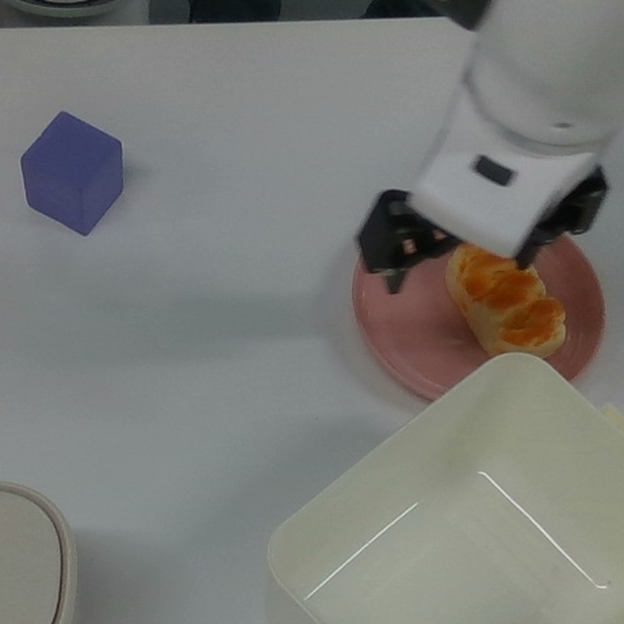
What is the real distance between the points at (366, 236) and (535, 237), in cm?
10.9
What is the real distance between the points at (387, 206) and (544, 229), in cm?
11.3
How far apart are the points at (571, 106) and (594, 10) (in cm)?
6.6
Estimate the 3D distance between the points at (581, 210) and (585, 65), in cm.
22.0
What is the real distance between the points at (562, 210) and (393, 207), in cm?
13.6
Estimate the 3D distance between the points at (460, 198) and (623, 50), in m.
0.113
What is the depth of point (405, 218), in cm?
73.6
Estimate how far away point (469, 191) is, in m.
0.634
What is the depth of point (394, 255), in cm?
78.5
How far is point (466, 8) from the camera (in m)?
0.594
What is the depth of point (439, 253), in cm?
77.3
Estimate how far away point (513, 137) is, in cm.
62.6
